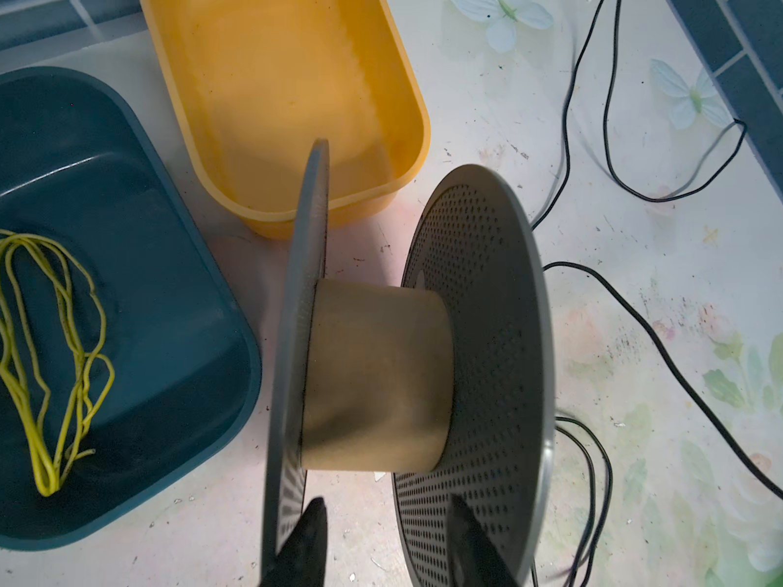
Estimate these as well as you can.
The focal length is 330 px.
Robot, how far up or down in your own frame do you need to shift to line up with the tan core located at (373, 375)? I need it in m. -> 0.010m up
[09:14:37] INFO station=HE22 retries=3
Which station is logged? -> HE22
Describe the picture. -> A large spool with perforated grey sides stands on a floral-patterned surface near two plastic bins and some loose black cable, with dark gripper fingers at the bottom edge.
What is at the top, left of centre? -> A yellow-orange plastic bin
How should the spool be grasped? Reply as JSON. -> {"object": "spool", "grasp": "close the fingers on the rim of one side disc", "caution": "keep clear of the loose black cable"}
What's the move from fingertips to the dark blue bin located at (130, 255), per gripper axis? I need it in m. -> 0.190m to the left / 0.017m up / 0.187m forward
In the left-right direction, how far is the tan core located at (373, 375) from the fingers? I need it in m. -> 0.003m to the left
